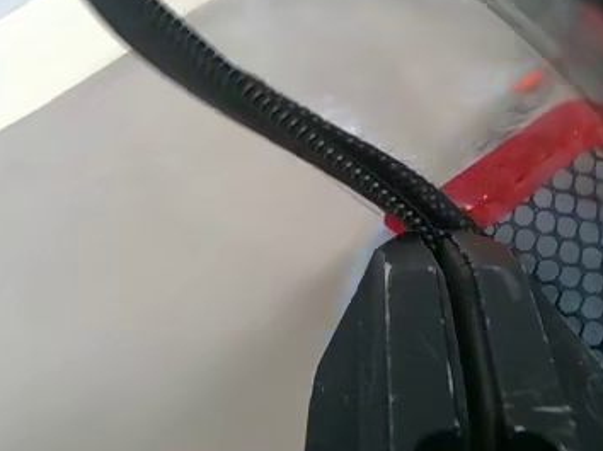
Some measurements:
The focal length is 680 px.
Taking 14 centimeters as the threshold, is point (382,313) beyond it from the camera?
no

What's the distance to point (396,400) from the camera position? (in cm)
around 5.9 centimeters

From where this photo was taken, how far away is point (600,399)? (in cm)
around 6.0 centimeters

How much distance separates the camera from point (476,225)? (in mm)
around 91 millimeters

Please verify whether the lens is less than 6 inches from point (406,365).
yes

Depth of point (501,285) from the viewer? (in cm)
around 7.2 centimeters

